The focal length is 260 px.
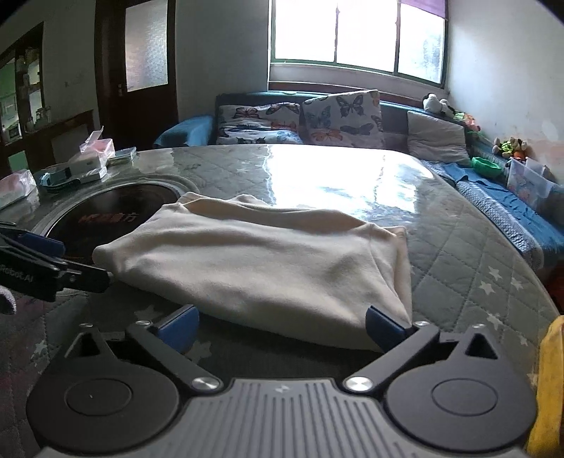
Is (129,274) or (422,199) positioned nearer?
(129,274)

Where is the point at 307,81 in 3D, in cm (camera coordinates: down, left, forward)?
(-163.2, -26.1, 226.4)

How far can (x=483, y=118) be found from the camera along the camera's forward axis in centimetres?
178.6

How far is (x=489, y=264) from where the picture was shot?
25.2 centimetres

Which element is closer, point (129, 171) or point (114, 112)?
point (129, 171)

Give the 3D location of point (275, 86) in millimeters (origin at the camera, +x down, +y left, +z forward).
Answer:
(-1402, 53, 2041)

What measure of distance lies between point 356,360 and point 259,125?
1.858m

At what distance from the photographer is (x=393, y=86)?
2269 millimetres

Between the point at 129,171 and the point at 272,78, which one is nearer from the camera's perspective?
the point at 129,171

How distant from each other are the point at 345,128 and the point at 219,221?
182.9 cm

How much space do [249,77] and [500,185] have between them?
2156 millimetres

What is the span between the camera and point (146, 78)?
2.006 meters

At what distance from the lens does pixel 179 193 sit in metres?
0.392

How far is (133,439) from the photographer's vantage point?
3.3 cm

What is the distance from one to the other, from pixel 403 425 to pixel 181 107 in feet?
7.917

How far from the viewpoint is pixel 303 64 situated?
7.180ft

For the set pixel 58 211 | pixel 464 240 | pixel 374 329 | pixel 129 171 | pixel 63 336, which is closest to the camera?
pixel 374 329

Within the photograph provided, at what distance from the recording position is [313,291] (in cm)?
18.8

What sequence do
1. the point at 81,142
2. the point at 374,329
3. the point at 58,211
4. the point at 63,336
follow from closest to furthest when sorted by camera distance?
the point at 374,329 < the point at 63,336 < the point at 58,211 < the point at 81,142

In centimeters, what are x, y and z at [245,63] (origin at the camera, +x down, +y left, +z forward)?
(-148.3, 29.1, 177.2)

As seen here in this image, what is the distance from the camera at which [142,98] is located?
2.010m

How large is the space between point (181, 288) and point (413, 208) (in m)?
0.335

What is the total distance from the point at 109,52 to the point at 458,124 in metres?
3.364
